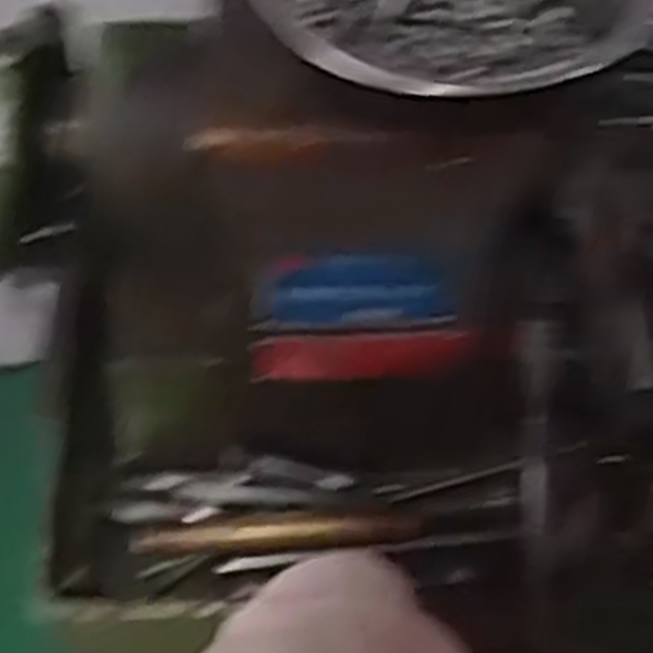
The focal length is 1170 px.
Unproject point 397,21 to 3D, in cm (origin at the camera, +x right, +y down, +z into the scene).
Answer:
(3.2, -13.7, 52.6)

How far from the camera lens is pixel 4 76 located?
1.780 ft

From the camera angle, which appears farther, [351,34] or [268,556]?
[268,556]

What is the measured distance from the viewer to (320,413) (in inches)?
26.97

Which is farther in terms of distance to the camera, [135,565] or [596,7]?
[135,565]

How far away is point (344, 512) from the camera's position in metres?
0.698

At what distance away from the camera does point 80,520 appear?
0.684 metres

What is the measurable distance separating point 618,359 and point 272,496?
0.719ft

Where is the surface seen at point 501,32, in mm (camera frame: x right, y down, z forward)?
(79, -133, 532)

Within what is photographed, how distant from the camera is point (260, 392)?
0.662 meters

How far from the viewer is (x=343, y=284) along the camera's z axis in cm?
59.8

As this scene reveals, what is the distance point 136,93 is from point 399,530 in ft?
0.991

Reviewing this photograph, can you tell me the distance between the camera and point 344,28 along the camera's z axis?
52.2 centimetres

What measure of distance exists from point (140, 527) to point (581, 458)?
0.275m

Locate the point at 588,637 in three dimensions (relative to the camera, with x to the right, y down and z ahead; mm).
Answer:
(149, 178, 681)

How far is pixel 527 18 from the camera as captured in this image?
540 millimetres

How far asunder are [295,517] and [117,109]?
26.5 centimetres

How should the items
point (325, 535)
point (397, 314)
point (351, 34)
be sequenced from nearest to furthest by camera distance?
point (351, 34) < point (397, 314) < point (325, 535)

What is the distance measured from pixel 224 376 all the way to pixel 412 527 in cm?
15.0

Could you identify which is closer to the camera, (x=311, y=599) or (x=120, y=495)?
(x=311, y=599)

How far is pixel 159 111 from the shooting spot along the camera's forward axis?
57.1 cm

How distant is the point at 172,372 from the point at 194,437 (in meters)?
0.071

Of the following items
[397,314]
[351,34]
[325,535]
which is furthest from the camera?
[325,535]
